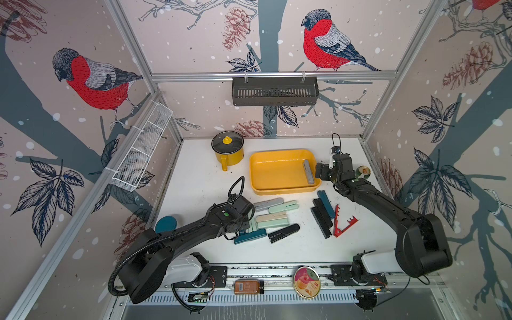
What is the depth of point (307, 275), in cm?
71.6
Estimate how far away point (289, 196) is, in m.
0.974
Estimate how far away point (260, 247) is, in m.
0.827
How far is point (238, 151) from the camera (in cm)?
100.8
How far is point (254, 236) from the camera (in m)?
0.820
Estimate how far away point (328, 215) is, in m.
0.882
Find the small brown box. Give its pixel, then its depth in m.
(242, 286), 0.691 m
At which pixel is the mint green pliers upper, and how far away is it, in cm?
(294, 204), 92.1 cm
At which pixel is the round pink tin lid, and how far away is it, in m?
(306, 280), 0.705 m
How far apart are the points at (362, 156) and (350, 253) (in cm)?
57.5
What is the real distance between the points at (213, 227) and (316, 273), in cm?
44.1
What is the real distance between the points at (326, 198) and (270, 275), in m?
0.425
